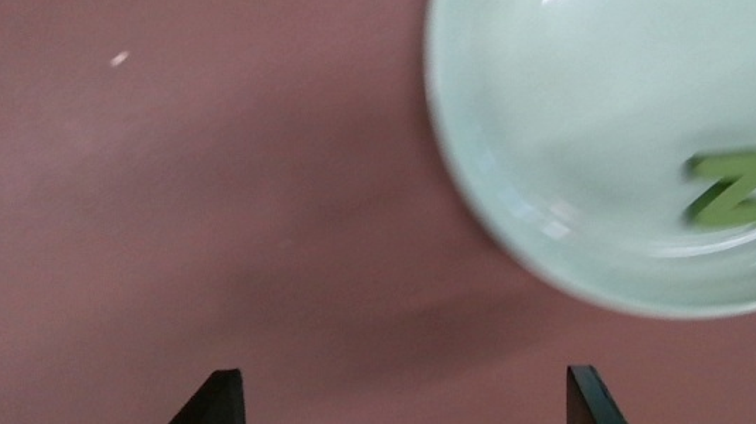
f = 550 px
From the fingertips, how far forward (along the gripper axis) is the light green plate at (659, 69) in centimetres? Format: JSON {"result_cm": 5.3}
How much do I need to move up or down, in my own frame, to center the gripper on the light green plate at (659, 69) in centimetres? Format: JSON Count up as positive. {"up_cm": 9.5}
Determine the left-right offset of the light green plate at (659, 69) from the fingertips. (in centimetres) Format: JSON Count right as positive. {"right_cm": 9.4}
